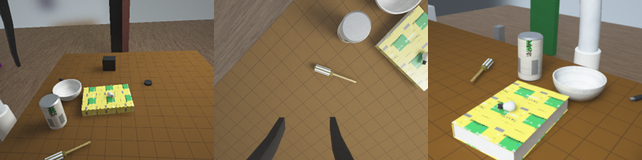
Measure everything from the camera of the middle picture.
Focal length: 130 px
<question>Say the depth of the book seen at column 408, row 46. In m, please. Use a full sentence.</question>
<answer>In camera coordinates, the book seen at column 408, row 46 has a depth of 0.375 meters.</answer>
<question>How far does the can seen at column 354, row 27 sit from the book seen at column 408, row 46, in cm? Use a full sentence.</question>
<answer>The can seen at column 354, row 27 lies at a distance from the book seen at column 408, row 46 of about 19.7 centimeters.</answer>
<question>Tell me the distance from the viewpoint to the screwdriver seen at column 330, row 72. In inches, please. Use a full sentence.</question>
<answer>The screwdriver seen at column 330, row 72 has a depth from the camera of 16.6 inches.</answer>
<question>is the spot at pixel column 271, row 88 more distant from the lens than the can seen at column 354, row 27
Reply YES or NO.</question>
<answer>YES</answer>
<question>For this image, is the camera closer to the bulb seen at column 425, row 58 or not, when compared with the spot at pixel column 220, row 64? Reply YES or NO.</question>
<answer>YES</answer>
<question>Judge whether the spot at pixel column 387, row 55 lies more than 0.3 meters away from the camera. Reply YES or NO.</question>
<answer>YES</answer>
